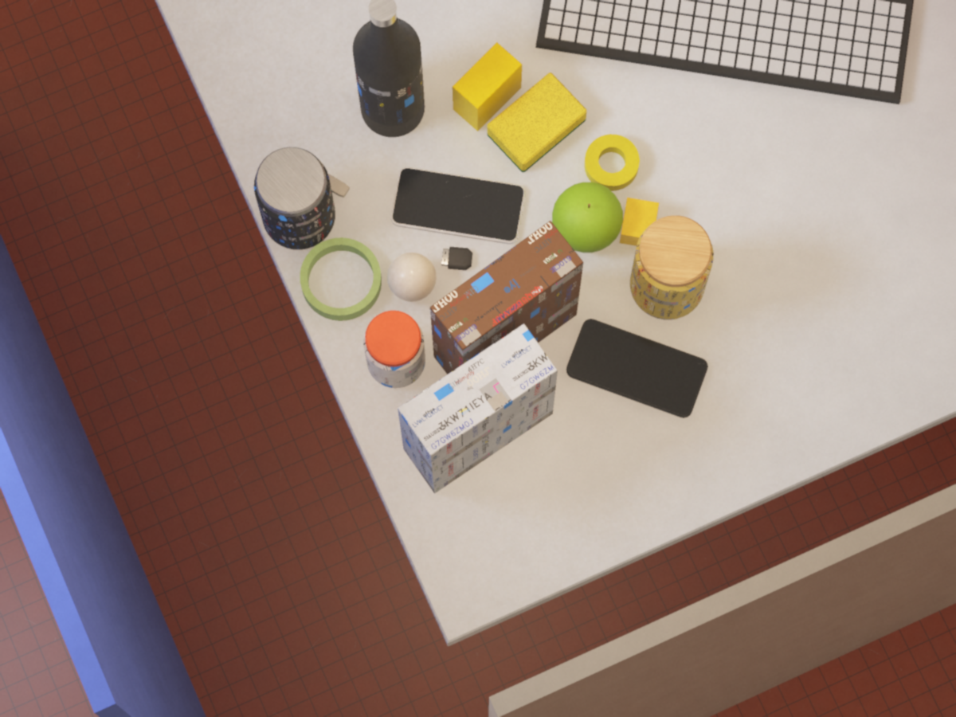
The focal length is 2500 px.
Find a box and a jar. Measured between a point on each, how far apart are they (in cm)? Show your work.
Box: at (487, 86), depth ≈ 287.5 cm
Jar: at (671, 267), depth ≈ 275.4 cm
Difference across the image ≈ 29.3 cm
Depth difference = 287.5 - 275.4 = 12.1 cm
Total distance = sqrt(difference across the image^2 + depth difference^2) = sqrt(29.3^2 + 12.1^2) = 31.7 cm
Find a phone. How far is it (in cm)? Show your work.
Pixel: (636, 368)
Edges: (575, 345), (699, 390)
Apparent size = sqrt((699 - 575)^2 + (390 - 345)^2) = 132 px
Real size ≈ 15.1 cm
Depth = focal length * real size / apparent size = 2500 * 15.1 / 132 = 286.0 cm
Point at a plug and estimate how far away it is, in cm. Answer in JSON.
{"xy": [457, 258], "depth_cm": 289.2}
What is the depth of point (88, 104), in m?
3.647
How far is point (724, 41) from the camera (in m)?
2.953
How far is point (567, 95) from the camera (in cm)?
292.0
